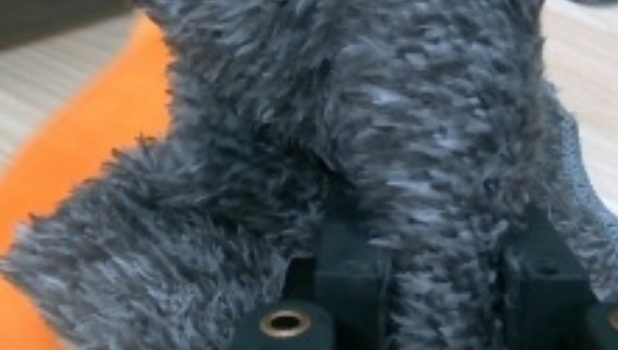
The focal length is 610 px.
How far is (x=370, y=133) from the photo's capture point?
81mm

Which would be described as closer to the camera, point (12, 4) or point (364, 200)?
point (364, 200)

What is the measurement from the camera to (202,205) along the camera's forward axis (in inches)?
4.04

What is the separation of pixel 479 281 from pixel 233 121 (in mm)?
44

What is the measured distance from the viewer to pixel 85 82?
284mm

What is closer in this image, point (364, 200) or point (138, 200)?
point (364, 200)

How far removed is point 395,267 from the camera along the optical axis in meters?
0.081

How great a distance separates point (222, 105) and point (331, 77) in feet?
0.063

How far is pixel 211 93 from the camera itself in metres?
0.095

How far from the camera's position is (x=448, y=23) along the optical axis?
7.9 cm

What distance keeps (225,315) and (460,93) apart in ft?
0.169

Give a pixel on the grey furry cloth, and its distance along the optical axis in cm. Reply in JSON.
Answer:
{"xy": [339, 63], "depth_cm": 8.3}

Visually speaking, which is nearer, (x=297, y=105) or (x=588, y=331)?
(x=588, y=331)

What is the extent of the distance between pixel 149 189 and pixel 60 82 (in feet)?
0.671

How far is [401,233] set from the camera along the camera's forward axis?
0.081 metres

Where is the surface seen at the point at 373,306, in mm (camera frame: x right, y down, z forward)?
(8, 16, 75)

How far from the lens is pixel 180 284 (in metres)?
0.100

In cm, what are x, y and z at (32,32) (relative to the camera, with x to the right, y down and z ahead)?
(-12.7, -6.6, 29.7)
